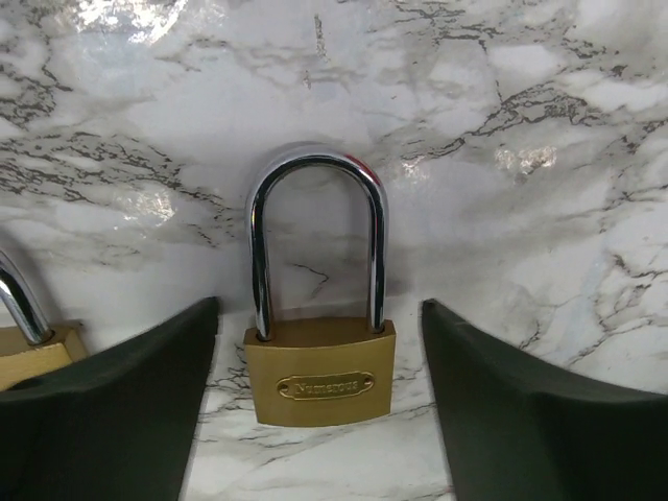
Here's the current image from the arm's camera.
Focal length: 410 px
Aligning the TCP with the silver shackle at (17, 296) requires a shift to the left.
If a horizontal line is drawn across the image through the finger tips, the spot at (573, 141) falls above it.
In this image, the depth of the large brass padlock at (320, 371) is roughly 15.3 centimeters.
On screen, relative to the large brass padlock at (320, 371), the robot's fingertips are higher.
